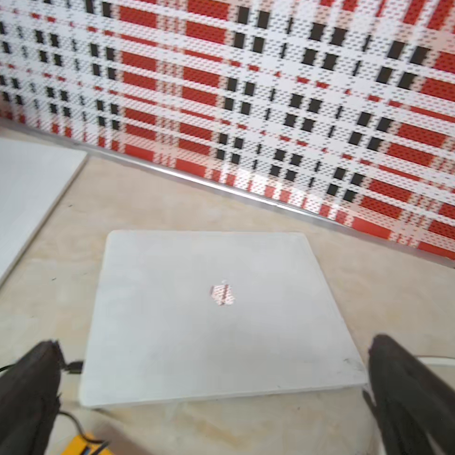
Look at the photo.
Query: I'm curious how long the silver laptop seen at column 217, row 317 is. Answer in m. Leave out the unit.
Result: 0.308
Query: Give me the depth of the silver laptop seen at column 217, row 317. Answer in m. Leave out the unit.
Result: 0.384
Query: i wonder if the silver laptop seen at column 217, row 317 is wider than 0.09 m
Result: yes
